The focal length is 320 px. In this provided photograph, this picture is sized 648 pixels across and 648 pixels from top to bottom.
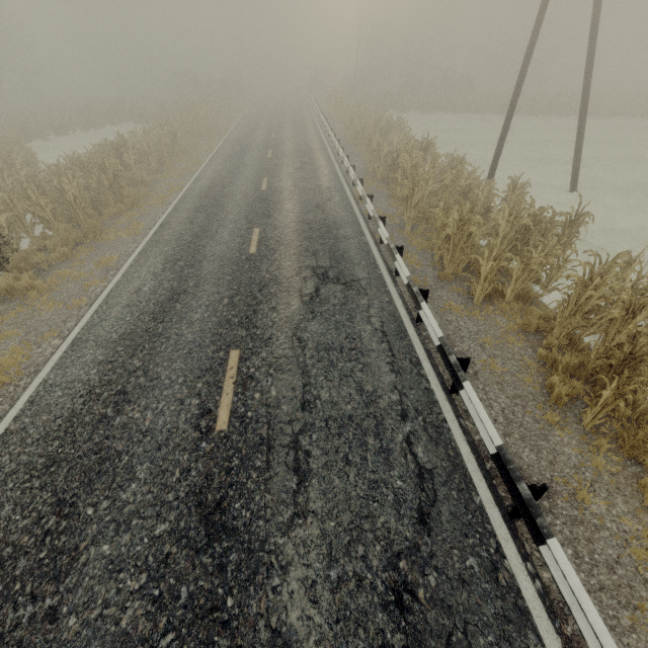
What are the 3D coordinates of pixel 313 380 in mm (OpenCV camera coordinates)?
(-189, 998, 5754)

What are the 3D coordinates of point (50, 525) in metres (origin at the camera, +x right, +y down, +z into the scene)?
(-3.42, 2.53, 4.05)

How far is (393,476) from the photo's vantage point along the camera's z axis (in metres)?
4.46

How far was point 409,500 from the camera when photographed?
166 inches

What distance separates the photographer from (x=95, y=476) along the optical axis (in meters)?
4.51

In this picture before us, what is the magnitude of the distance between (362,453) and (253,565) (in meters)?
1.92

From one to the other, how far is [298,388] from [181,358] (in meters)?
2.40

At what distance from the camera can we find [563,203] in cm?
1466

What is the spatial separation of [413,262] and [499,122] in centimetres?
3135

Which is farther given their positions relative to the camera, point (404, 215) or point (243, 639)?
point (404, 215)

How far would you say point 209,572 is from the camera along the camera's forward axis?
362cm

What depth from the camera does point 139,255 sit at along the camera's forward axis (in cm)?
978

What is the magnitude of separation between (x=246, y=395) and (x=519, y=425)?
4532 mm

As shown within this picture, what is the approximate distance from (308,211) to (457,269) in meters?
5.98

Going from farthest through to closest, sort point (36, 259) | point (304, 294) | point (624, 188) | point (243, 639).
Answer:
1. point (624, 188)
2. point (36, 259)
3. point (304, 294)
4. point (243, 639)

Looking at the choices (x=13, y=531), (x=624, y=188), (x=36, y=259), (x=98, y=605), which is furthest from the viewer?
(x=624, y=188)

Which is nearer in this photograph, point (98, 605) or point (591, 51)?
point (98, 605)

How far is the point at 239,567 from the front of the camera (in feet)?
12.0

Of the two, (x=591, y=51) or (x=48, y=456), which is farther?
(x=591, y=51)

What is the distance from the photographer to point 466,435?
5.01 m
